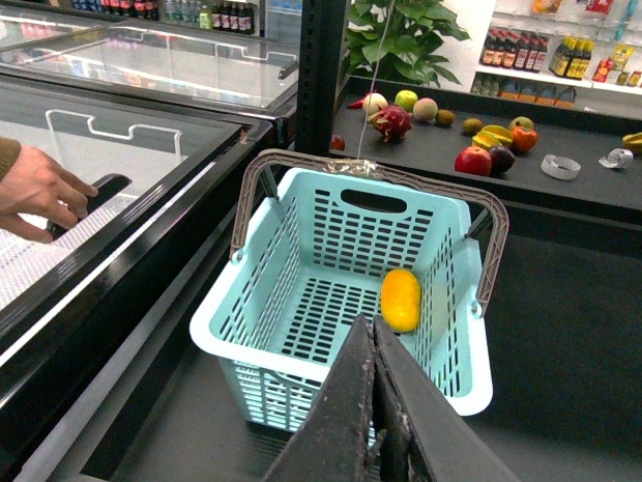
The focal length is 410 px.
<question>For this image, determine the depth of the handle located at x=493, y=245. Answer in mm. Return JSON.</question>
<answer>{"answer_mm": 421}</answer>
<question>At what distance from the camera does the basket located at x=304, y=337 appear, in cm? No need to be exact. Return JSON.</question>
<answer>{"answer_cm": 63}</answer>
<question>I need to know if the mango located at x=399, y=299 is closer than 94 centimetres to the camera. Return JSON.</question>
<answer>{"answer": true}</answer>
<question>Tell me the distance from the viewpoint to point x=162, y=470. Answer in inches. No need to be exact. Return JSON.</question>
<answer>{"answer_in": 18}</answer>
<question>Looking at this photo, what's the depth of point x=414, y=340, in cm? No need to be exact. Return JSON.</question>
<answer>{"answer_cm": 63}</answer>
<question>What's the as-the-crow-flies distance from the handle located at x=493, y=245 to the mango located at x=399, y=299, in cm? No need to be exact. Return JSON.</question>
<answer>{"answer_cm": 25}</answer>
